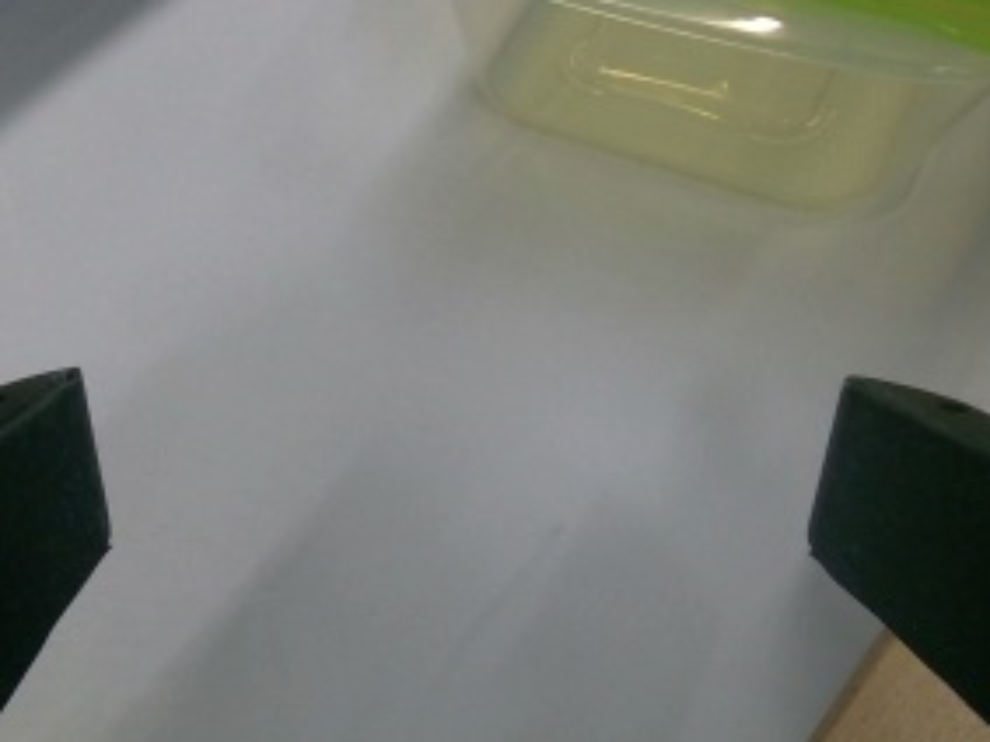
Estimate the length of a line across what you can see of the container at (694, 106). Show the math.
Physical size ≈ 8.9 cm
Edge pixels: (509, 37), (935, 136)
Apparent size = √((935 − 509)² + (136 − 37)²) = 437 px
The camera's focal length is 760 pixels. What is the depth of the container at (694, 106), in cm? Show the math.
Depth = focal length × physical size / apparent size = 760 × 8.9 / 437 = 15.5 cm
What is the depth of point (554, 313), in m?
0.14
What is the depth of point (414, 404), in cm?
13.5
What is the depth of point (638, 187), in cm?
14.9
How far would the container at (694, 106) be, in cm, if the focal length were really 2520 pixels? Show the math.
Depth = focal length × physical size / apparent size = 2520 × 8.9 / 437 = 51.3 cm
